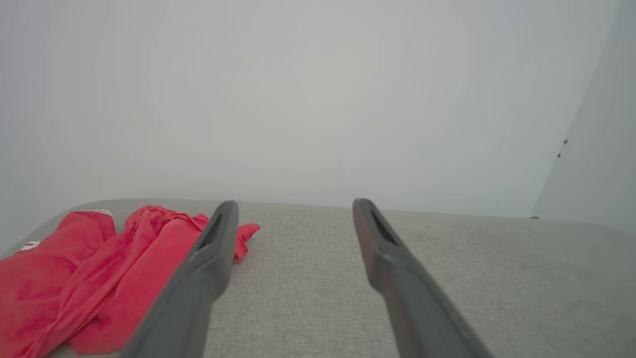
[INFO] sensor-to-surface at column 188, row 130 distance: 21.4 inches
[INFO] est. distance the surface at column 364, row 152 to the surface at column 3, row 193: 30.3 inches
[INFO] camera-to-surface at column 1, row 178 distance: 20.6 inches
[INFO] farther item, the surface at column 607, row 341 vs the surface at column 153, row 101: the surface at column 153, row 101
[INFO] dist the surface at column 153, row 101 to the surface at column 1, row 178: 14.7 inches
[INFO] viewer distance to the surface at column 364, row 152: 24.8 inches
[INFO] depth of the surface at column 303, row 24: 19.6 inches
